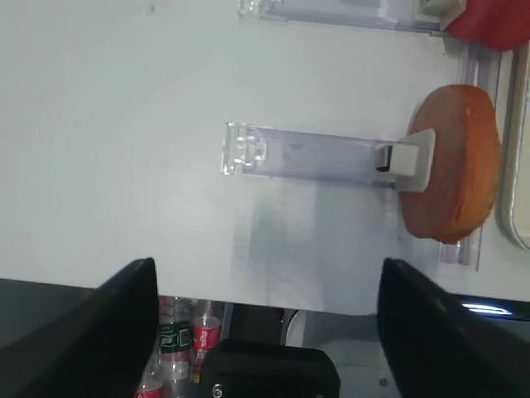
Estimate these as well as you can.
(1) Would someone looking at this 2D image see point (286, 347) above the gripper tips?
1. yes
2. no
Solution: 2.
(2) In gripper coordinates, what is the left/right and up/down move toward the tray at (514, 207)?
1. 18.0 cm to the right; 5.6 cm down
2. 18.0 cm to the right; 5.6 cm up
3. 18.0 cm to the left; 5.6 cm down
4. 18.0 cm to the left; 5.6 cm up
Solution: 1.
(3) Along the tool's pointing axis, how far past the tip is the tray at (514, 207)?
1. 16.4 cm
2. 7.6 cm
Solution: 1.
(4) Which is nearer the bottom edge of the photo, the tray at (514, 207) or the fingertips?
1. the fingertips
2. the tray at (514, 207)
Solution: 1.
